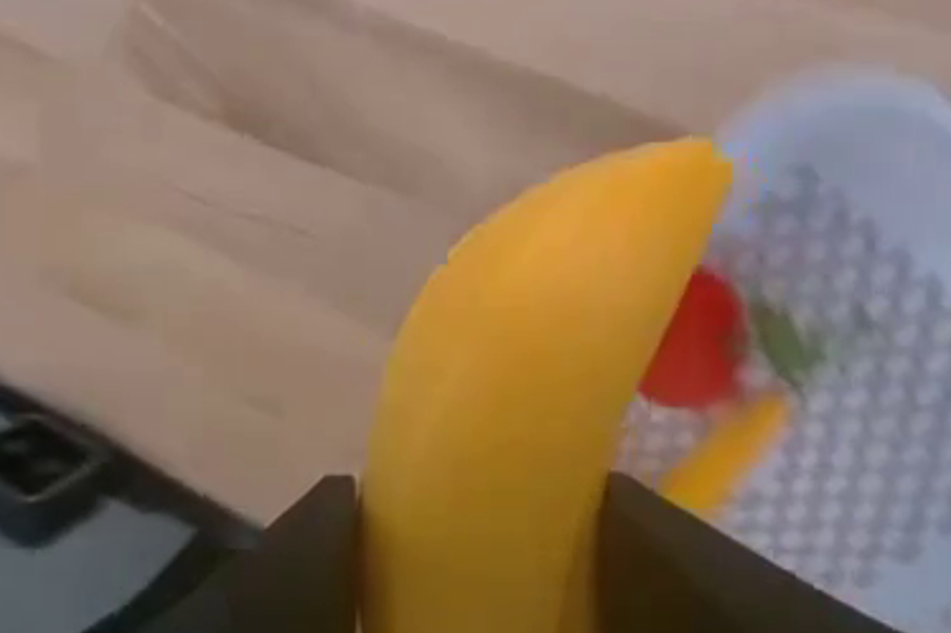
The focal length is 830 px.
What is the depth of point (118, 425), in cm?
35.5
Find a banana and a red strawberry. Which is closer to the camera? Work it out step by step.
Banana: at (527, 339), depth: about 8.7 cm
Red strawberry: at (692, 377), depth: about 24.1 cm
Depths: 8.7 < 24.1
Closer to the camera: banana
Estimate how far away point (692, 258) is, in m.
0.095
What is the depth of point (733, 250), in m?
0.234
